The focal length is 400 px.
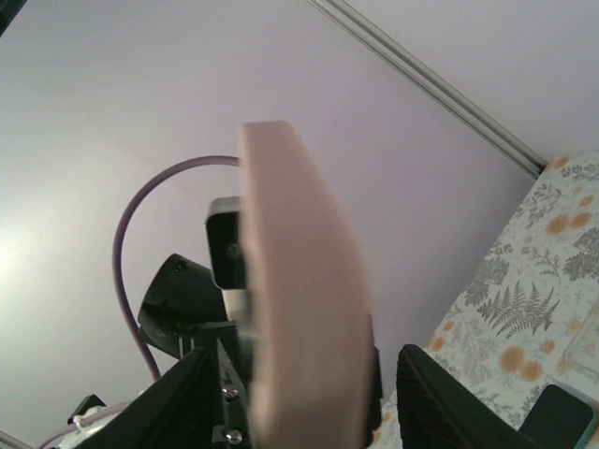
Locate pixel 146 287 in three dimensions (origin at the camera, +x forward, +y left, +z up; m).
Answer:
(0.748, 0.285, -0.118)

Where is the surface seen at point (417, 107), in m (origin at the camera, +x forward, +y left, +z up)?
(0.790, -0.233, 0.231)

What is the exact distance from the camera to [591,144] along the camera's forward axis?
672 mm

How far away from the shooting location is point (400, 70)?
77.5 cm

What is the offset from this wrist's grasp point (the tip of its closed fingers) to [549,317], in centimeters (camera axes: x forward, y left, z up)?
(45.5, -34.5, -9.4)

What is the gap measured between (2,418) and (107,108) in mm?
605

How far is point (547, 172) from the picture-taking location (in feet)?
2.471

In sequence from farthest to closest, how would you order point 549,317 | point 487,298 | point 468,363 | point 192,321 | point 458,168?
point 458,168 > point 487,298 > point 468,363 > point 549,317 > point 192,321

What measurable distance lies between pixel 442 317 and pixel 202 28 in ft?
2.393

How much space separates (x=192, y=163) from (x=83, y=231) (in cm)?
23.1

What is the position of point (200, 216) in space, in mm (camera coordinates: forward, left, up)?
(750, 184, 15)

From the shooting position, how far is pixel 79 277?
0.730 m

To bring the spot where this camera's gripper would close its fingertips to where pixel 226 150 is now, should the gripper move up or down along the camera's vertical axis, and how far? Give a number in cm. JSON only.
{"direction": "up", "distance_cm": 17.3}

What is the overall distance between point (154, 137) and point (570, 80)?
675 mm

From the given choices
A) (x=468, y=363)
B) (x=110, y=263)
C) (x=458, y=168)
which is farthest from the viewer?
(x=458, y=168)

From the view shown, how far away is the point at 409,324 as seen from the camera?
81.8 centimetres

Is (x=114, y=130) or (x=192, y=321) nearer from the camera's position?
(x=192, y=321)

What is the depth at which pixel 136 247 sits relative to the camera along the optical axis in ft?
2.430

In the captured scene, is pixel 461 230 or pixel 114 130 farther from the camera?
pixel 461 230

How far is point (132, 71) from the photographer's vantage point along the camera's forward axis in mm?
717

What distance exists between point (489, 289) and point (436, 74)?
41.6 centimetres

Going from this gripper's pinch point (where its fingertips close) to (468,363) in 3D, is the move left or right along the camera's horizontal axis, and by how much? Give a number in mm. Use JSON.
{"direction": "right", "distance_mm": 266}

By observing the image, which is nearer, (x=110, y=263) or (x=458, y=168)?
(x=110, y=263)

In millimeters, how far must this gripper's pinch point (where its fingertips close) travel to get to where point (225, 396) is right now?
110

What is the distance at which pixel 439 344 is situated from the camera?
28.62 inches

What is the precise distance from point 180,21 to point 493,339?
75.8 cm

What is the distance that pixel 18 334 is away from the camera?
2.380 ft
